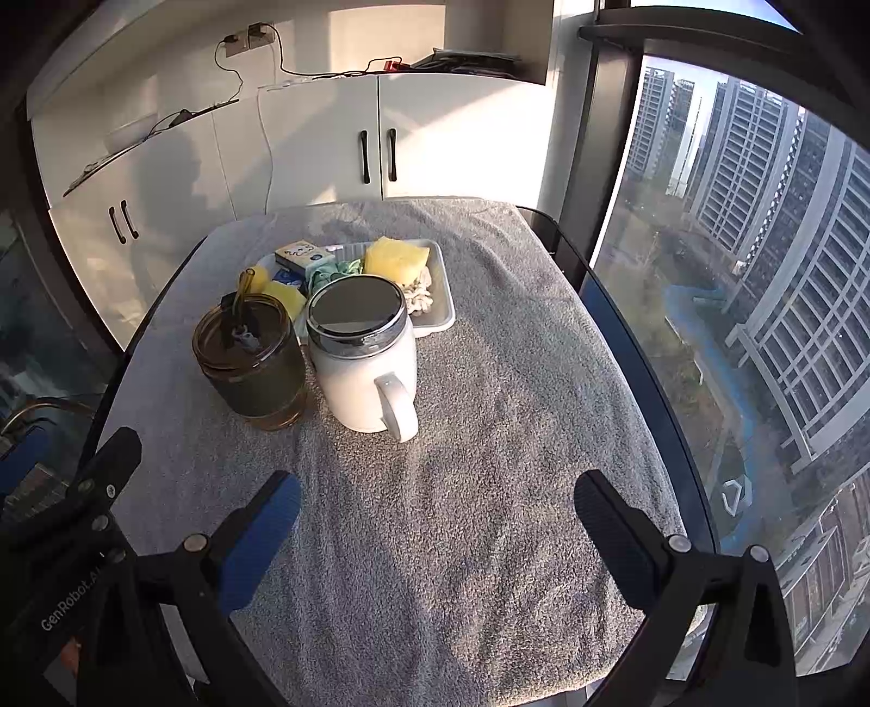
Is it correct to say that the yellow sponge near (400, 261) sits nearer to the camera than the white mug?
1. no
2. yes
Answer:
1. no
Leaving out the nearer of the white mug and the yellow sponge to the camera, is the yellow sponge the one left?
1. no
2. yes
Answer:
2. yes
